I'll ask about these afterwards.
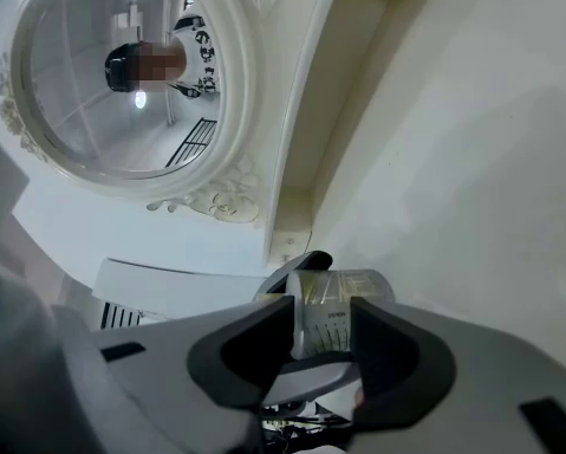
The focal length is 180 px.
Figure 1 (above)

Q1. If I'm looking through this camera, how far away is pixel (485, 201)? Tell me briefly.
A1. The depth is 5.7cm.

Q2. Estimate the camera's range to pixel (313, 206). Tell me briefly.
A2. I'd say 35.9cm.

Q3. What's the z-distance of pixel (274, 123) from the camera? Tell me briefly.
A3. That's 27.1cm.

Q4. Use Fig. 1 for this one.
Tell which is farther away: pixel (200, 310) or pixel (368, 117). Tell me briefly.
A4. It would be pixel (200, 310).

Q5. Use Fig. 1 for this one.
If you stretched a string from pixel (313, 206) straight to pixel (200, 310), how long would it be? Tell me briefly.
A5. 91.9cm or so.

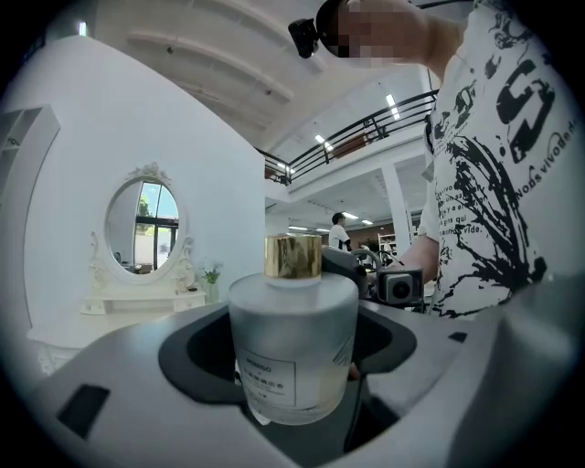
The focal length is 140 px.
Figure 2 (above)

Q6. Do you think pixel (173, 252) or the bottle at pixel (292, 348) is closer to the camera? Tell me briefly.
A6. It looks like the bottle at pixel (292, 348) is nearer.

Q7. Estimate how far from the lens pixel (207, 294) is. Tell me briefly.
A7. That's 73.4cm.

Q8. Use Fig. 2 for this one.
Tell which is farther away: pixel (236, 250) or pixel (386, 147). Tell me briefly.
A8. Pixel (386, 147), by depth.

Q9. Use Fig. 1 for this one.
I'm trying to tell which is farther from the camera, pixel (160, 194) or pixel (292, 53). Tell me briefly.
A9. Pixel (160, 194) is the more distant one.

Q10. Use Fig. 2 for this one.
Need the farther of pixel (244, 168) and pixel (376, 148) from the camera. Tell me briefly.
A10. Pixel (376, 148) is more distant.

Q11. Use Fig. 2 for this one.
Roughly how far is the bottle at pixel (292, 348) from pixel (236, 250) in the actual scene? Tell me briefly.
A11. About 100.9cm, straight-line.

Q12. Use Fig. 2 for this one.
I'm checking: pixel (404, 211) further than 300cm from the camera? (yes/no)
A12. No

